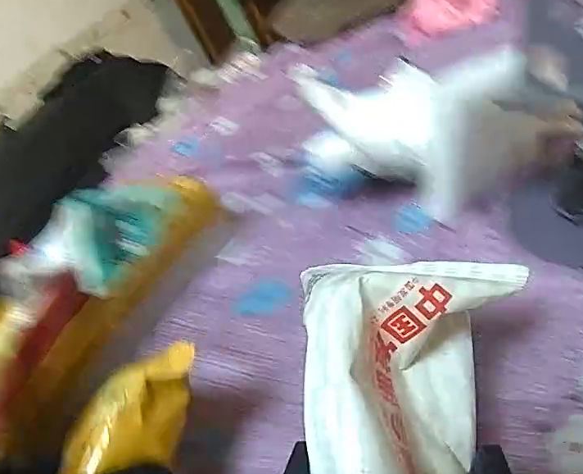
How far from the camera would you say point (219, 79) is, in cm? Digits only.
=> 126.2
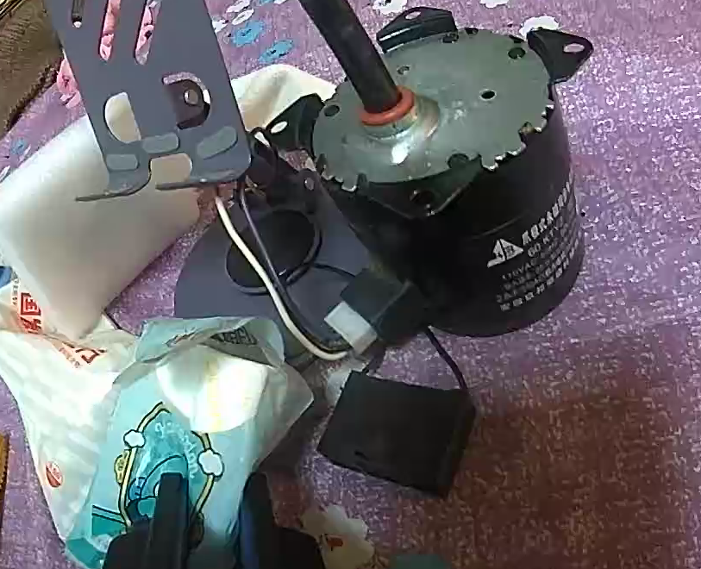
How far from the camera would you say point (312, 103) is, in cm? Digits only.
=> 12.4
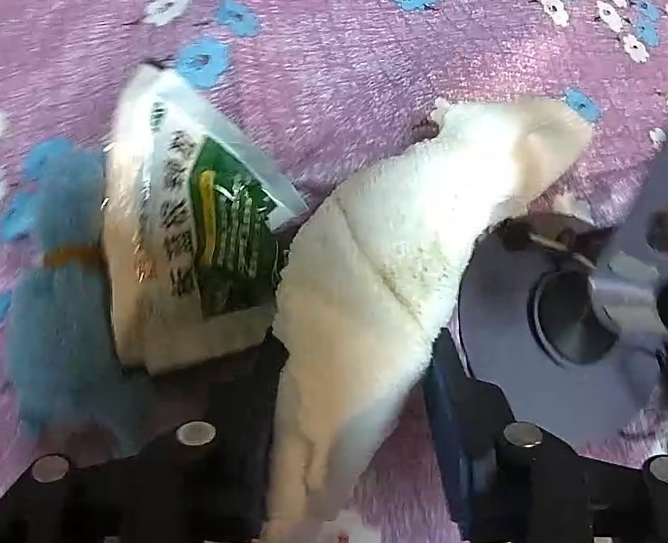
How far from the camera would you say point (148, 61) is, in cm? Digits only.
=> 16.8
